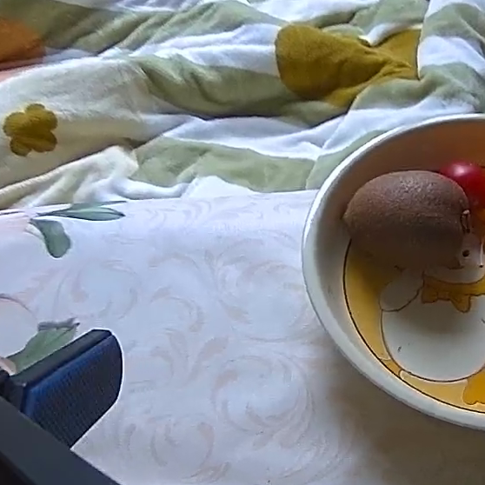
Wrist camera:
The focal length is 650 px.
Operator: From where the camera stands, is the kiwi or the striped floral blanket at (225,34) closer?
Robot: kiwi
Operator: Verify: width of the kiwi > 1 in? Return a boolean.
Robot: True
